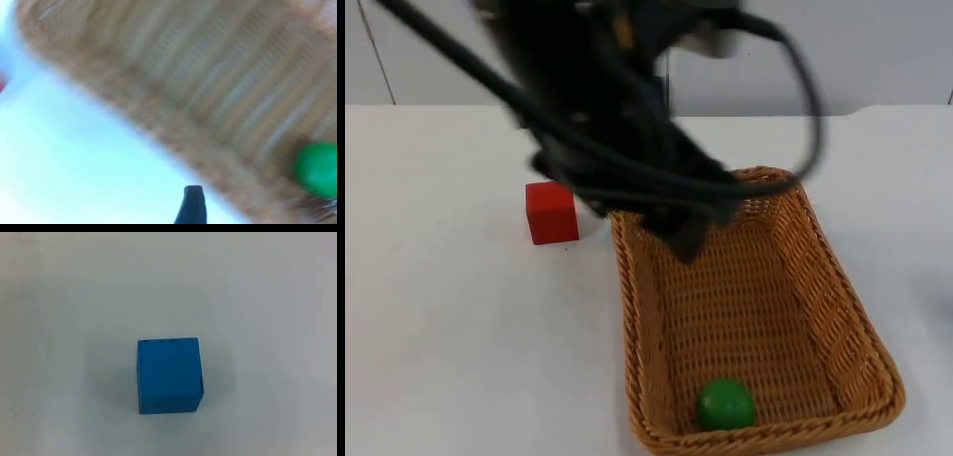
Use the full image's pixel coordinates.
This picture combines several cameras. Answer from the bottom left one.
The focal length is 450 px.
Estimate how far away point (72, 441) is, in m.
0.38
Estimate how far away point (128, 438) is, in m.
0.38
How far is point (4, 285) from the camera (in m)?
0.45
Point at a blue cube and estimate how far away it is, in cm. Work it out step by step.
Pixel: (170, 374)
Endpoints: (137, 377), (203, 374)
Apparent size = √((203 - 137)² + (377 - 374)²) = 66 px
Real size ≈ 5.1 cm
Depth = focal length × real size / apparent size = 450 × 5.1 / 66 = 34.8 cm
